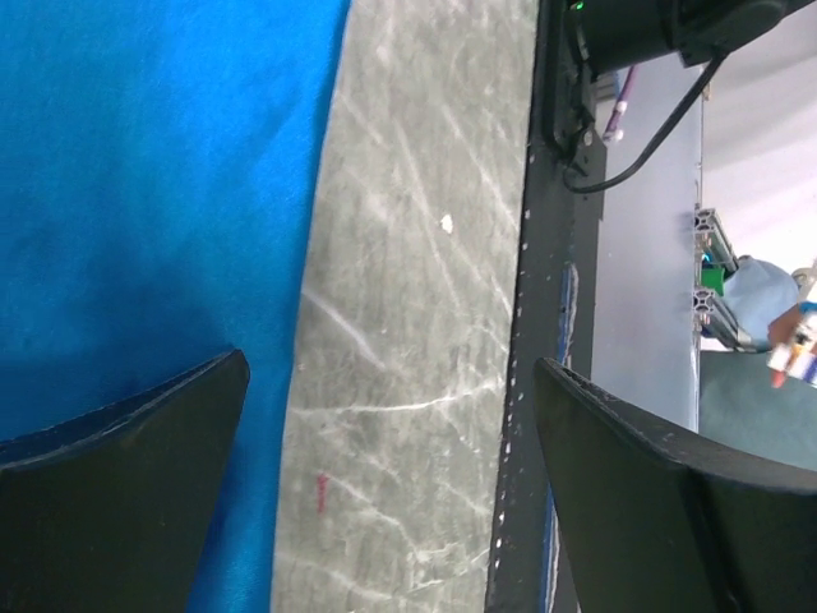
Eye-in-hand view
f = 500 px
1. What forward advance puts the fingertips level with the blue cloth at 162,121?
4.6 centimeters
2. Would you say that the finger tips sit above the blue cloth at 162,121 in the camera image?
no
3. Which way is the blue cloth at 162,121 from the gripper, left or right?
left
